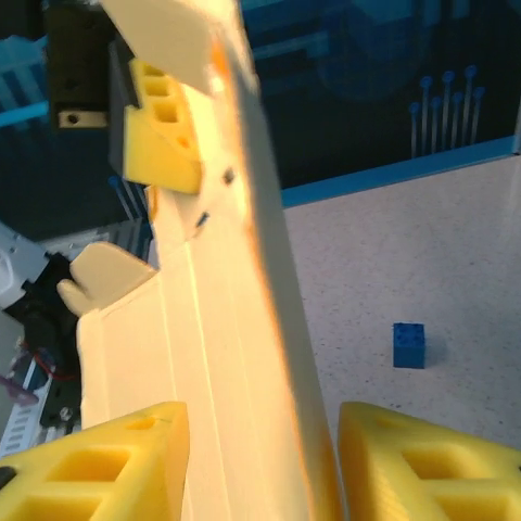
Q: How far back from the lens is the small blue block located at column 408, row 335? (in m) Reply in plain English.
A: The small blue block located at column 408, row 335 sits about 0.444 m away.
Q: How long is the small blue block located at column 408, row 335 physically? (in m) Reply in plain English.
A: around 0.047 m
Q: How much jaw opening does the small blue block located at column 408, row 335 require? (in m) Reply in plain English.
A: My estimate is 0.031 m.
